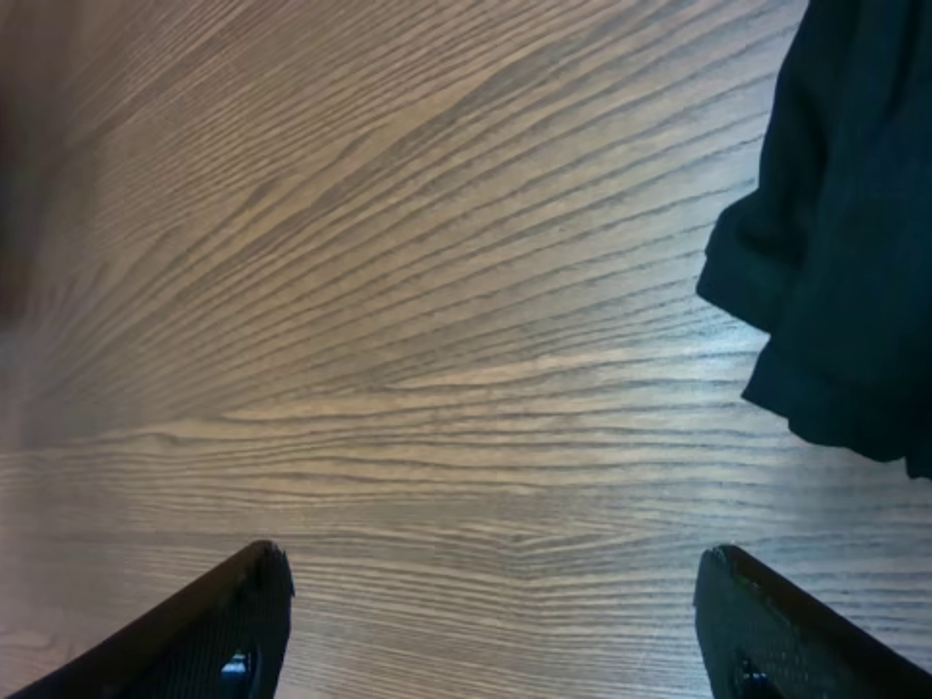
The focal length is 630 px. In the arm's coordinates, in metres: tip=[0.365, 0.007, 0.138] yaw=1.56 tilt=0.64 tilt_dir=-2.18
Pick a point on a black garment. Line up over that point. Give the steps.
Black garment: at (913, 253)
Where the gripper would land: (714, 415)
Offset right in the image ~ 0.055 m
Offset up in the image ~ 0.054 m
Image right, in the arm's axes = (cos(yaw), sin(yaw)) = (cos(1.56), sin(1.56)) = (0.011, 1.000)
Image up, in the arm's axes = (-sin(yaw), cos(yaw)) = (-1.000, 0.011)
Move = offset right * image right + offset up * image up = 0.055 * (0.011, 1.000) + 0.054 * (-1.000, 0.011) = (-0.053, 0.056) m
Goal = tip + move = (0.365, 0.007) + (-0.053, 0.056) = (0.312, 0.063) m
Distance to move = sqrt((-0.053)**2 + 0.056**2) = 0.077 m
Lined up before moving (within 0.02 m)? 0.077 >= 0.02, so no
